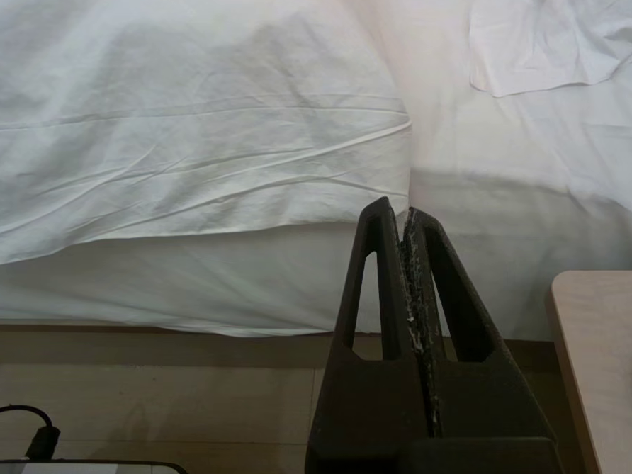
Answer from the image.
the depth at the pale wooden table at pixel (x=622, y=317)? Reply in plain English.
Roughly 303 millimeters from the viewpoint.
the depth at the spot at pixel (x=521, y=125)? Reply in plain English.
About 348 millimeters from the camera.
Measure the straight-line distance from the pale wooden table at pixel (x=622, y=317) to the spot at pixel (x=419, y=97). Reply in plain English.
Somewhere around 230 millimeters.
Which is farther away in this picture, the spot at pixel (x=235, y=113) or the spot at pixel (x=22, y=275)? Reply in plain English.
The spot at pixel (x=22, y=275) lies farther out.
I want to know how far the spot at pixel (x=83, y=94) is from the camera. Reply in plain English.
That's 345 millimeters.
